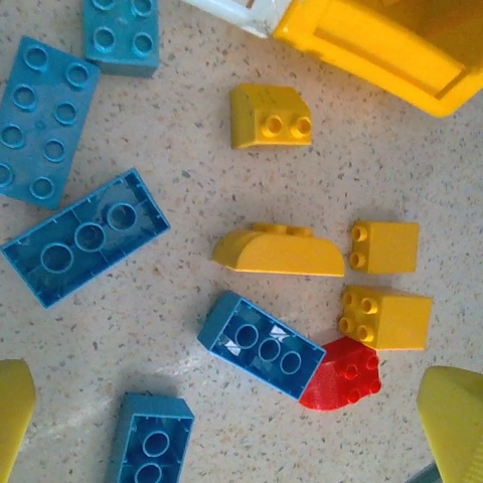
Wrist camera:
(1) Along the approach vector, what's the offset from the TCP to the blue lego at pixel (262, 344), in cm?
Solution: approximately 8.9cm
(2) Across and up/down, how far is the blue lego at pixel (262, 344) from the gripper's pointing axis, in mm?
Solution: 19mm to the right; 67mm down
